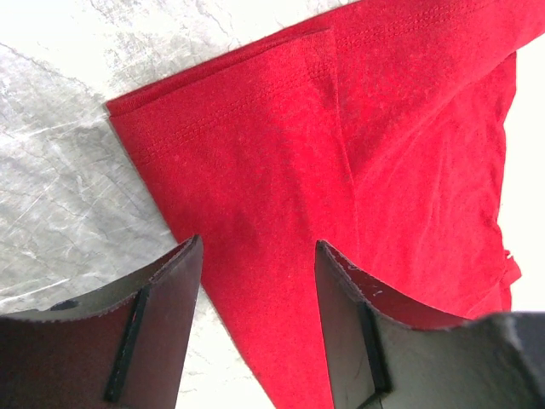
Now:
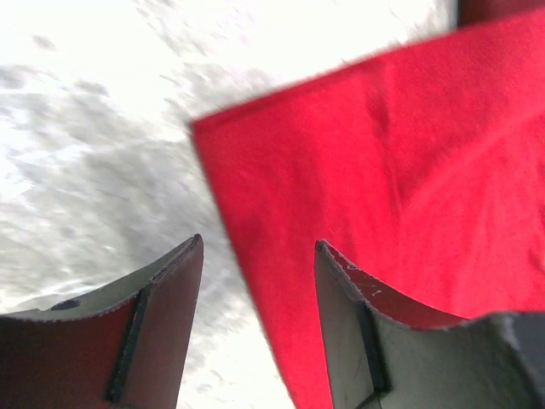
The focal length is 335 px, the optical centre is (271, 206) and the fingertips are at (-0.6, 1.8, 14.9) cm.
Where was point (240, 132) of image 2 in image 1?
[167, 111]
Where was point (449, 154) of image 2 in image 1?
[399, 121]
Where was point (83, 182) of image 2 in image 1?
out of view
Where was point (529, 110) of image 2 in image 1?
[478, 70]
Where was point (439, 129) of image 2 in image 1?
[388, 95]
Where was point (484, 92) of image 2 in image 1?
[431, 54]
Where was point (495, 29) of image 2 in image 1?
out of view
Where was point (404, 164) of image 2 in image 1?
[354, 135]
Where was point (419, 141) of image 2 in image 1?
[367, 109]
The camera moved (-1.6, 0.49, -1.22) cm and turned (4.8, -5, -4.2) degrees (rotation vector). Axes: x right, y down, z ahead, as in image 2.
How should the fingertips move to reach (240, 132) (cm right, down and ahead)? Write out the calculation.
Same point in image 1: (167, 111)
Lens distortion: small
Without the rotation = (167, 111) rotated by (-4.8, 5, 4.2) degrees = (206, 136)
Shift in x = 206 − 240 = -34 px
Pixels from centre = 206 − 271 = -65 px
Depth = (focal length × move right − pixels from centre × move ahead) ÷ shift = (335 × (-1.6) − (-65) × (-1.22)) ÷ (-34) = (-536 − 79.3) ÷ (-34) = -615.3 ÷ (-34) = 18.1 cm
Right of the camera = (x − centre x) × depth ÷ focal length = (240 − 271) × 18.1 ÷ 335 = -1.7 cm
Down from the camera = (y − centre y) × depth ÷ focal length = (132 − 206) × 18.1 ÷ 335 = -4.0 cm
Offset = (right, down, depth) − fingertips = (-1.7, -4.0, 18.1) − (-0.6, 1.8, 14.9) = (-1.1, -5.8, 3.2) cm
Is that point where the fingertips would close? no
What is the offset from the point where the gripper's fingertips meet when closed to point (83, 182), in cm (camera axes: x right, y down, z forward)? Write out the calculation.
Same point in image 1: out of view, so can't triangulate
Estimated depth ≈ 15.2 cm
Right of the camera ≈ -8.7 cm
Down from the camera ≈ -1.1 cm
Offset = (right, down, depth) − fingertips = (-8.7, -1.1, 15.2) − (-0.6, 1.8, 14.9) = (-8.1, -2.9, 0.3) cm
Is that point where the fingertips would close? no
